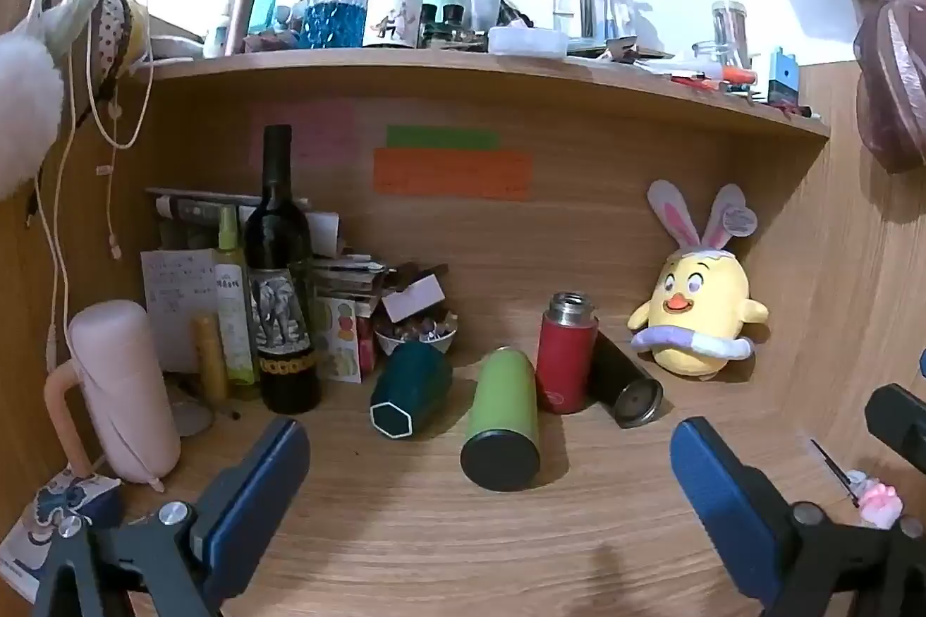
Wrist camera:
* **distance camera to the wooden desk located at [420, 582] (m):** 0.247
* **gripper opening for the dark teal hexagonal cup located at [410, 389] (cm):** 6.8
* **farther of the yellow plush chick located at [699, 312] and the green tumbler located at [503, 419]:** yellow plush chick
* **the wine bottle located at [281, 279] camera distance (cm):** 37.4
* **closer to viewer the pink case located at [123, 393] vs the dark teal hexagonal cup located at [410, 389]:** pink case
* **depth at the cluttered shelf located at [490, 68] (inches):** 12.6
